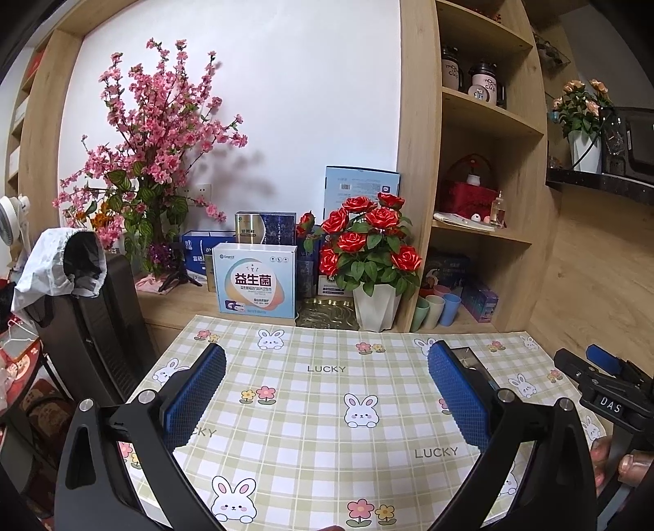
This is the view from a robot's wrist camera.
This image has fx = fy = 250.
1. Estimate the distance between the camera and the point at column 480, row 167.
816mm
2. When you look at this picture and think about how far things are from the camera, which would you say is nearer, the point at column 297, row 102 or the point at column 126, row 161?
the point at column 126, row 161
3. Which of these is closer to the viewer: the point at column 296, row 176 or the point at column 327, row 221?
the point at column 327, row 221
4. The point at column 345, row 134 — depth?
879mm
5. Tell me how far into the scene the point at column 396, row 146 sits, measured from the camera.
883mm
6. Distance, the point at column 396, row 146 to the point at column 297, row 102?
436mm
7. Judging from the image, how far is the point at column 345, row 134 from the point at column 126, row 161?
847mm
